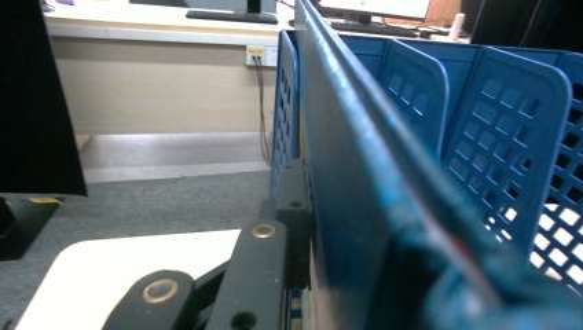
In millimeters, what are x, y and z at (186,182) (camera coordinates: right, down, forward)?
(-578, 93, 1635)

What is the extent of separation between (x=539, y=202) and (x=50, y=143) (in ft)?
4.482

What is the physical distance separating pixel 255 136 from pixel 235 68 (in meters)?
0.520

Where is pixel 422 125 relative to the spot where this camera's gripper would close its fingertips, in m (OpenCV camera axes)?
(0.073, -0.032, 0.075)

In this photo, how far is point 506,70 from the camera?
0.720 feet

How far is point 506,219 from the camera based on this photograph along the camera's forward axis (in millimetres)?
225

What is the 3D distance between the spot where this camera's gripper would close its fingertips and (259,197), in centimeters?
149.7

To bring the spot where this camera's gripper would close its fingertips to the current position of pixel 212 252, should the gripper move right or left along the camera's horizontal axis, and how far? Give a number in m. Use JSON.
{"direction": "left", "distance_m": 0.111}

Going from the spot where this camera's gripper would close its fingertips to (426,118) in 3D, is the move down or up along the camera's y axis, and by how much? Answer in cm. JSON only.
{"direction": "up", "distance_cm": 3.6}

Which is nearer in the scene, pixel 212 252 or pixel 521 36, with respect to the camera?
pixel 212 252

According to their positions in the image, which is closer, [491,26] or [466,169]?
[466,169]

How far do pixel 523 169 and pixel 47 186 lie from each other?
4.825 feet

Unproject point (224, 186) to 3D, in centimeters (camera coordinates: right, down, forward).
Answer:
(-36.7, 11.5, 163.7)

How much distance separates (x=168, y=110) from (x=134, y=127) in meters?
0.190

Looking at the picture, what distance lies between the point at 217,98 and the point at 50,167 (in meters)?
0.733

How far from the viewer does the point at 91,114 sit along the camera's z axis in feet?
4.528

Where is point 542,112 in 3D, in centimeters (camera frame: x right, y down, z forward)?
(16.5, -3.5, 19.5)

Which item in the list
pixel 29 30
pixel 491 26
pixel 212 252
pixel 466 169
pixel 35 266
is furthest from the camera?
pixel 491 26

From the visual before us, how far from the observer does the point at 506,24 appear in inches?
49.40

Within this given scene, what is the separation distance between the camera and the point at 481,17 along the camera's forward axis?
1225mm

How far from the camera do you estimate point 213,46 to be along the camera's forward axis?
4.366 feet

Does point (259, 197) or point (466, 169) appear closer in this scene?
point (466, 169)

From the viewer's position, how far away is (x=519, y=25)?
4.157 feet

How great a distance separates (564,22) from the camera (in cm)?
120.8

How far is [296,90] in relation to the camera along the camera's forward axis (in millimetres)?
161

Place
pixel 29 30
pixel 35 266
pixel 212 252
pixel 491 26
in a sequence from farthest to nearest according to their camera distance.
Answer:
pixel 491 26 > pixel 35 266 > pixel 29 30 > pixel 212 252

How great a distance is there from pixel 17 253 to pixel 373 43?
1.521 meters
